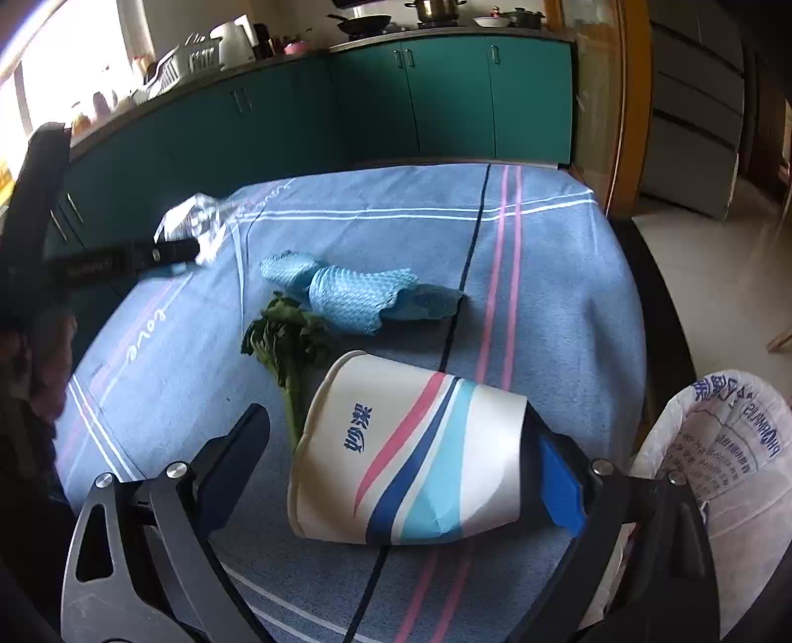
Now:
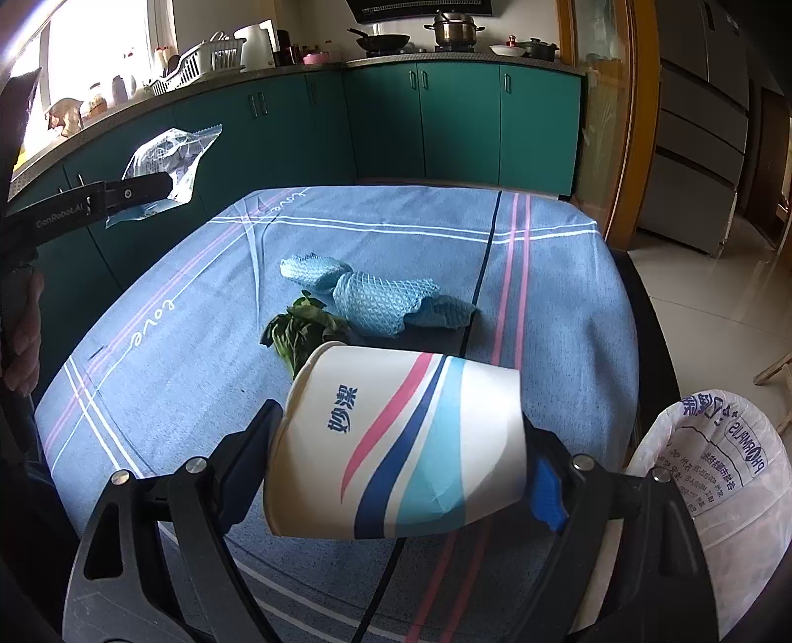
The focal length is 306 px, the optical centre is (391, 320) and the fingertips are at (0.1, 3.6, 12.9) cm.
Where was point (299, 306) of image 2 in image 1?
[273, 308]
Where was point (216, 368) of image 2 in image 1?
[204, 377]
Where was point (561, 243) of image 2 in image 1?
[555, 216]
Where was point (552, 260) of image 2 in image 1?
[546, 235]
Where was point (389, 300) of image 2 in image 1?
[363, 296]
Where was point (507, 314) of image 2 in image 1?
[497, 298]
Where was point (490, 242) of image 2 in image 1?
[479, 220]
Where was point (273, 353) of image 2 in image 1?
[255, 360]
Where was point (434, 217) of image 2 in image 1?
[419, 198]
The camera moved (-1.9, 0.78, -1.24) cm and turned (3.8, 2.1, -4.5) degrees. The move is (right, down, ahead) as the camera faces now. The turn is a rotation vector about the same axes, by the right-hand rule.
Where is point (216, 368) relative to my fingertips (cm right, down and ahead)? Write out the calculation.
Same point in image 1: (204, 377)
Lens distortion: too large to triangulate
Estimated depth ≈ 19.3 cm
Right of the camera ≈ -12.7 cm
Down from the camera ≈ 3.5 cm
Offset = (right, down, depth) − fingertips = (-12.7, 3.5, 19.3) − (0.1, 3.6, 12.9) = (-12.8, -0.1, 6.4) cm
If I closed now, would that point be between the fingertips? no
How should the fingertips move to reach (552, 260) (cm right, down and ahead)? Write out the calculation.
Same point in image 1: (546, 235)
Lens distortion: noticeable, but triangulation still works here
Corrected for the turn = (546, 235) rotated by (-3.8, -2.1, 4.5) degrees = (535, 269)
Disparity in x = 535 − 552 = -17 px
Pixels from centre = 535 − 391 = 144 px
Depth = (focal length × move right − pixels from centre × move ahead) ÷ disparity = (306 × (-1.9) − 144 × (-1.24)) ÷ (-17) = (-581.4 − (-178.56)) ÷ (-17) = -402.84 ÷ (-17) = 23.7 cm
Right of the camera ≈ 14.1 cm
Down from the camera ≈ -5.3 cm
Offset = (right, down, depth) − fingertips = (14.1, -5.3, 23.7) − (0.1, 3.6, 12.9) = (14.0, -8.9, 10.8) cm
If I closed now, would that point be between the fingertips? no
